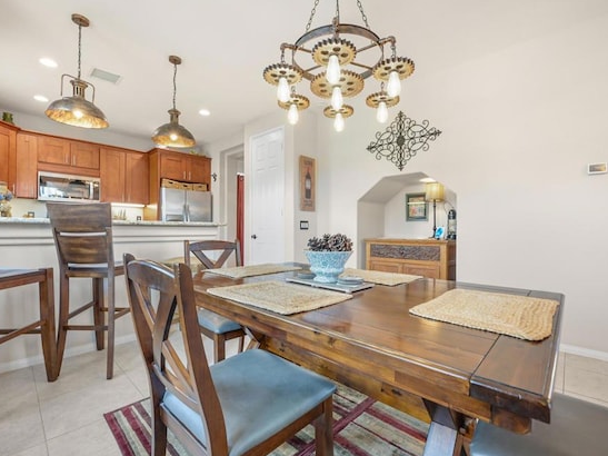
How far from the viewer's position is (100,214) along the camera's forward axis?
6.23ft

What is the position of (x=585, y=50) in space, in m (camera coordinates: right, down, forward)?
(2.16, -1.36, 2.26)

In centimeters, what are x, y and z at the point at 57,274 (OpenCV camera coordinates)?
(-174, 33, 216)

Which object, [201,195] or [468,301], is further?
[201,195]

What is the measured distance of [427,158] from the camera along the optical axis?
3.10 m

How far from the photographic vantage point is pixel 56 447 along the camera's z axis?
131 centimetres

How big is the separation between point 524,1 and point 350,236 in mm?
2576

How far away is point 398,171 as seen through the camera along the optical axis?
3.33 meters

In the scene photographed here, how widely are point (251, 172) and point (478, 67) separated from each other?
2.99 m

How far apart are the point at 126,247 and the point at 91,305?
1.70 feet

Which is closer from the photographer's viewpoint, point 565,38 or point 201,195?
point 565,38

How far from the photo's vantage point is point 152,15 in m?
2.31

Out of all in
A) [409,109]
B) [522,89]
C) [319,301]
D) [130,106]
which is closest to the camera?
[319,301]

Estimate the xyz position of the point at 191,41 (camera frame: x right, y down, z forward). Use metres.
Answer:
(-0.96, -1.60, 2.63)

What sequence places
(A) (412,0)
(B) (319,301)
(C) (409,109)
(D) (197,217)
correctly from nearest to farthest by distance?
(B) (319,301) → (A) (412,0) → (C) (409,109) → (D) (197,217)

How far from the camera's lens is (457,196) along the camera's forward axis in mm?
2897

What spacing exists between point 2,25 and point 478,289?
386 centimetres

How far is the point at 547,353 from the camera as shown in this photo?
612 millimetres

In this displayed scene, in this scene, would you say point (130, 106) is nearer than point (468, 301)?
No

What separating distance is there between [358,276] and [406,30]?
2078 millimetres

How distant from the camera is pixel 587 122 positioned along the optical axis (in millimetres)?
2243

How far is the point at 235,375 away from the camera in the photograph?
3.29 ft

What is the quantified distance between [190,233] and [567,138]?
130 inches
